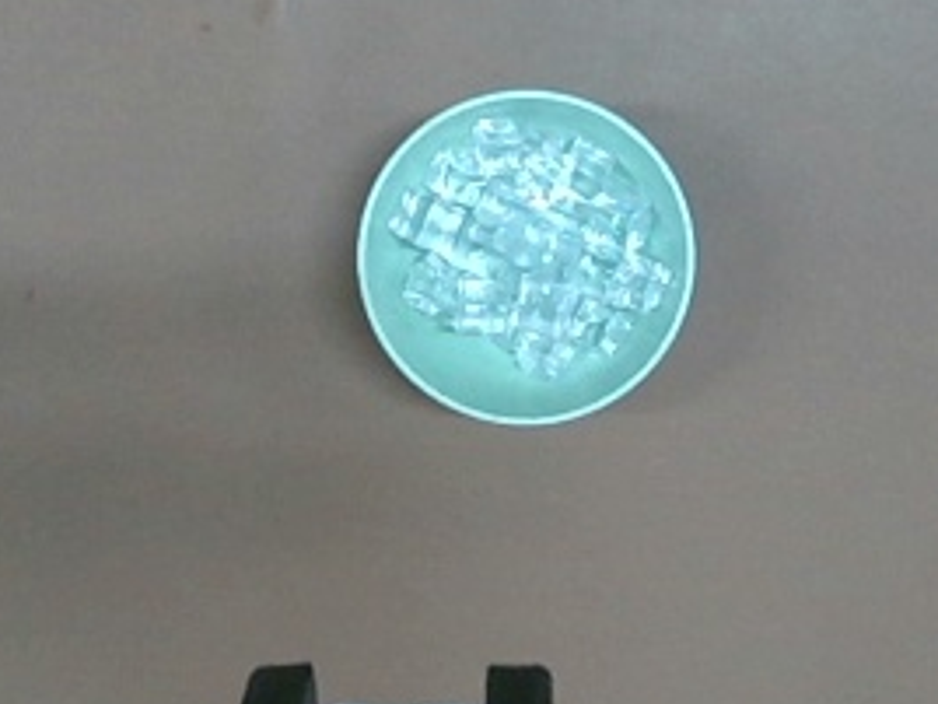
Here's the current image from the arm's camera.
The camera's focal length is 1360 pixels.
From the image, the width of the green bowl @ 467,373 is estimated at 0.14 m.
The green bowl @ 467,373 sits 0.57 m from the camera.
